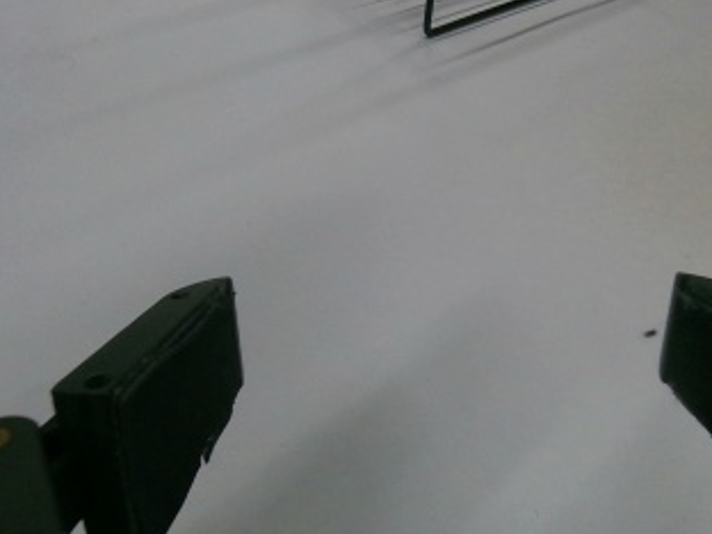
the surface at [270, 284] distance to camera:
18 cm
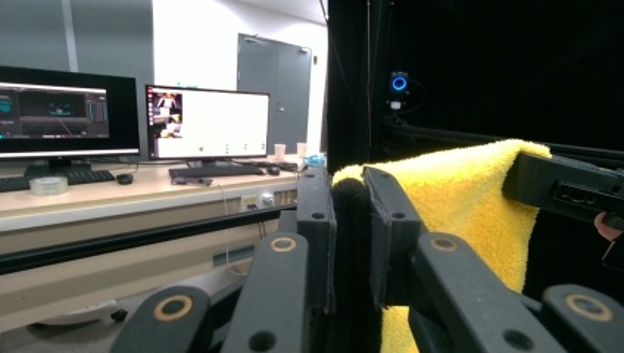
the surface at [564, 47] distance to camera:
94 cm
